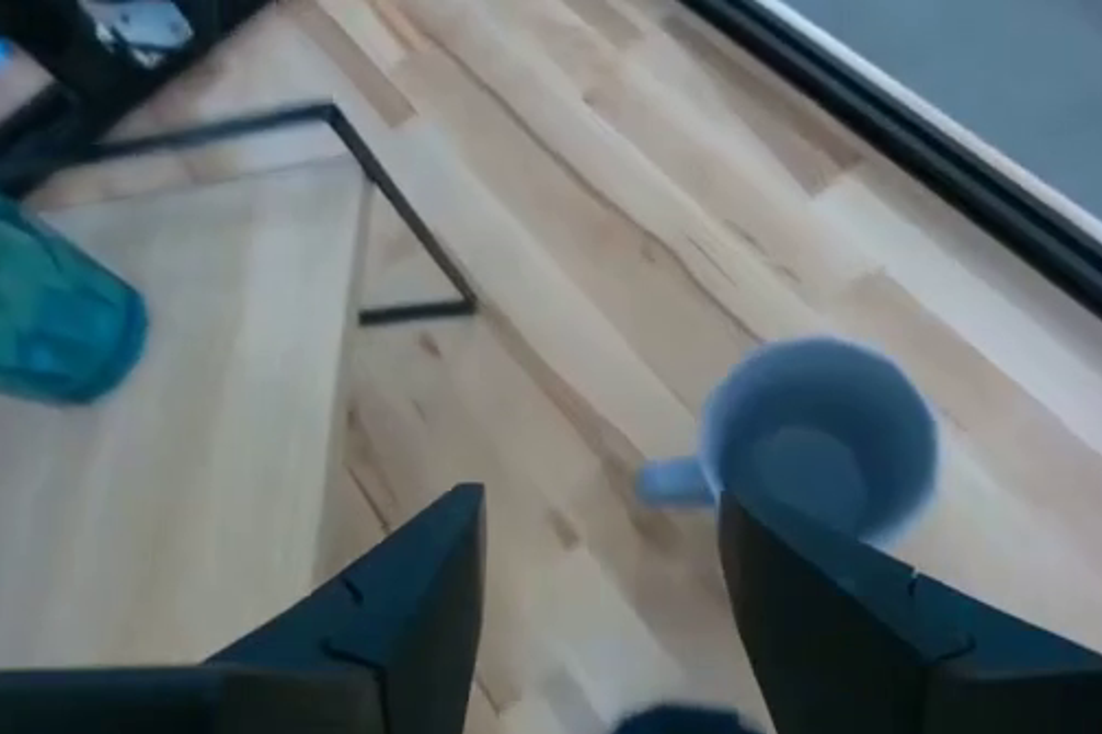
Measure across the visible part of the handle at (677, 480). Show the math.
Actual size ≈ 3.0 cm
Edges: (638, 480), (706, 480)
Apparent size = 706 − 638 = 68 px
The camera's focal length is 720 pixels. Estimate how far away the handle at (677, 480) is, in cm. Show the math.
Depth = focal length × actual size / apparent size = 720 × 3.0 / 68 = 31.8 cm
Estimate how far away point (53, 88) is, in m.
0.601
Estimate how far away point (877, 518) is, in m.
0.309
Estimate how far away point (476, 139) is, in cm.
49.2
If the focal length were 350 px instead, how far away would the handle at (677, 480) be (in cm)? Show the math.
Depth = focal length × actual size / apparent size = 350 × 3.0 / 68 = 15.4 cm
